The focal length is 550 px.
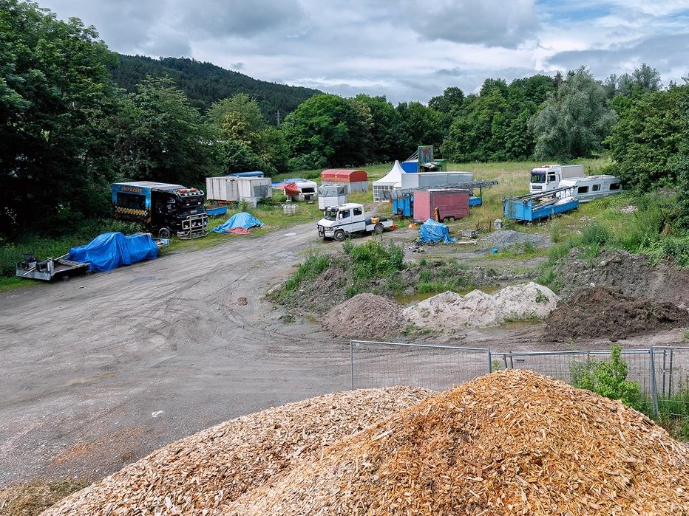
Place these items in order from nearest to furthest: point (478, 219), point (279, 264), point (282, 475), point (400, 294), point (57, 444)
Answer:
point (282, 475) < point (57, 444) < point (400, 294) < point (279, 264) < point (478, 219)

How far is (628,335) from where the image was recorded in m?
14.4

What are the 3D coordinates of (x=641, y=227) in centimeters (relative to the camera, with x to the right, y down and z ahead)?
(1185, -121, 2194)

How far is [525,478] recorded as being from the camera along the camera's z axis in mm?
5132

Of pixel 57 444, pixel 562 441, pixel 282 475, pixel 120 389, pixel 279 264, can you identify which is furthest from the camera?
pixel 279 264

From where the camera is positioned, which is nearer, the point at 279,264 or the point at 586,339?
the point at 586,339

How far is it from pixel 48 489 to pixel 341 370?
668 centimetres

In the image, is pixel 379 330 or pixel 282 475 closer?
pixel 282 475

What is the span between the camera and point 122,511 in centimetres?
631

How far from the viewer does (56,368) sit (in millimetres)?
14127

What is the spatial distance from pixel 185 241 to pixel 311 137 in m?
46.4

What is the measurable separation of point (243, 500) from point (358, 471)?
1.60 meters

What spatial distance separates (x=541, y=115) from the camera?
6150cm

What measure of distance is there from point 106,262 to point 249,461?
1997cm

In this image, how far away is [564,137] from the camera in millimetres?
60541

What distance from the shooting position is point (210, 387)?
12.7m

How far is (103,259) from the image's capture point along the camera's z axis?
24.6 meters

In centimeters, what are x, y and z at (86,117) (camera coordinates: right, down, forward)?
(-1439, -782, 3096)

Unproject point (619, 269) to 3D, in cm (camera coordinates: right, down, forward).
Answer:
(936, 38, 1872)

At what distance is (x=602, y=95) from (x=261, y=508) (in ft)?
219

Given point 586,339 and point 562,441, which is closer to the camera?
point 562,441

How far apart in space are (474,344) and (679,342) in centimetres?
497

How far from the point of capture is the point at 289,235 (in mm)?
32829
